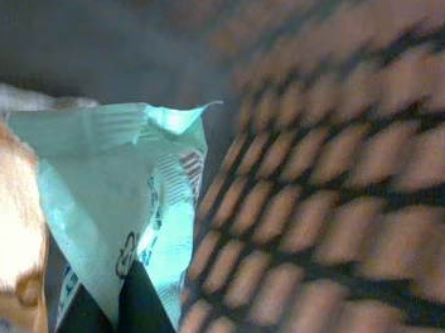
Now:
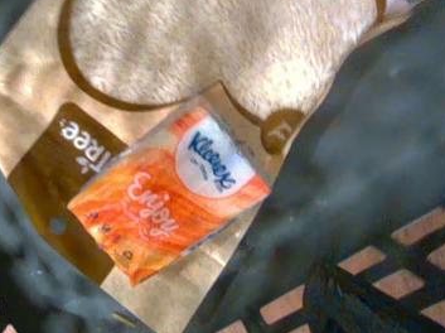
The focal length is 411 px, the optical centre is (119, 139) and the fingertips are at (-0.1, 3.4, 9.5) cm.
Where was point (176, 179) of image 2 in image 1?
out of view
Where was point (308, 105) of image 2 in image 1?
[40, 258]
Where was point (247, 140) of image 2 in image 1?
[5, 317]
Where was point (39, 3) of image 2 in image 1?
out of view
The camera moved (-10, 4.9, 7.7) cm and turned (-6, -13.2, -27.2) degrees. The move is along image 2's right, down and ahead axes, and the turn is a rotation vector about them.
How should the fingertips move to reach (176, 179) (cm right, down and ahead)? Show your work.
Same point in image 1: out of view, so can't triangulate
Estimated depth ≈ 16.7 cm
Right of the camera = (x - centre x) · depth / focal length = (176 - 119) · 16.7 / 411 = 2.3 cm
Down from the camera = (y - centre y) · depth / focal length = (179 - 139) · 16.7 / 411 = 1.6 cm
From the fingertips = (right, down, depth) - fingertips = (2.3, 1.6, 16.7) - (-0.1, 3.4, 9.5) = (2.4, -1.8, 7.2) cm
Would closing now pinch that exact spot? no
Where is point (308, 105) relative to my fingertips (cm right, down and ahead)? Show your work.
Same point in image 1: (40, 258)
Lens distortion: small
With the camera's turn undone = (40, 258) rotated by (6, 13.2, 27.2) degrees = (99, 186)
Shift in x = 99 - 308 = -209 px
Pixels from centre = 99 - 119 = -20 px
Depth = (focal length · move right - pixels from centre · move ahead) / shift = (411 · (-10) - (-20) · 7.7) / (-209) = (-4110 - (-154)) / (-209) = -3956 / (-209) = 18.9 cm
Right of the camera = (x - centre x) · depth / focal length = (308 - 119) · 18.9 / 411 = 8.7 cm
Down from the camera = (y - centre y) · depth / focal length = (105 - 139) · 18.9 / 411 = -1.6 cm
From the fingertips = (right, down, depth) - fingertips = (8.7, -1.6, 18.9) - (-0.1, 3.4, 9.5) = (8.8, -5.0, 9.4) cm
Would closing now pinch that exact spot? no
